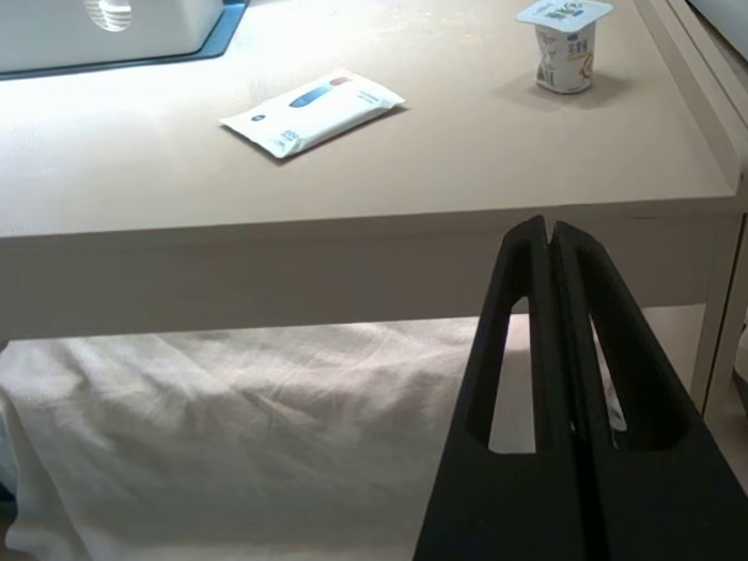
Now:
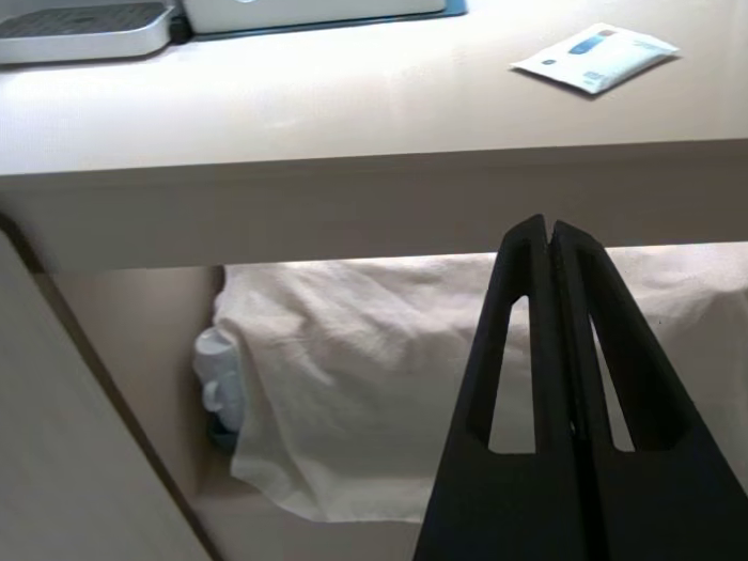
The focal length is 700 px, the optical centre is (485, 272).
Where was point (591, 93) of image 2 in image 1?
[279, 157]
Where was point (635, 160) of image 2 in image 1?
[300, 239]
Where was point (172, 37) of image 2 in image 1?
out of view
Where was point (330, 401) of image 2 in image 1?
[110, 467]
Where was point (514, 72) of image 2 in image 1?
[221, 129]
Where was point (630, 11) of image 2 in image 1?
[393, 51]
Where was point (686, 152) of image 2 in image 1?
[355, 229]
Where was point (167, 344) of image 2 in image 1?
out of view
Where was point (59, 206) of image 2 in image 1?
out of view
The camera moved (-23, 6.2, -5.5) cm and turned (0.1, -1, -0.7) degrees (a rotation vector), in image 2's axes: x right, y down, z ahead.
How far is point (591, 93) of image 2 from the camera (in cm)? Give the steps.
Match in image 1: (279, 157)
Lens distortion: small
Without the rotation = (279, 157) rotated by (-0.1, 1, 0.7) degrees = (294, 156)
Shift in x = 294 - 591 = -297 px
Pixels from centre = 294 - 485 = -191 px
Depth = (focal length * move right - pixels from centre * move ahead) / shift = (700 * (-23) - (-191) * (-5.5)) / (-297) = (-16100 - 1050.5) / (-297) = -17150.5 / (-297) = 57.7 cm
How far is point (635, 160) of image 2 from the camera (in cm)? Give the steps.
Match in image 1: (300, 239)
Lens distortion: small
Without the rotation = (300, 239) rotated by (-0.1, 1, 0.7) degrees = (313, 238)
Shift in x = 313 - 635 = -322 px
Pixels from centre = 313 - 485 = -172 px
Depth = (focal length * move right - pixels from centre * move ahead) / shift = (700 * (-23) - (-172) * (-5.5)) / (-322) = (-16100 - 946) / (-322) = -17046 / (-322) = 52.9 cm
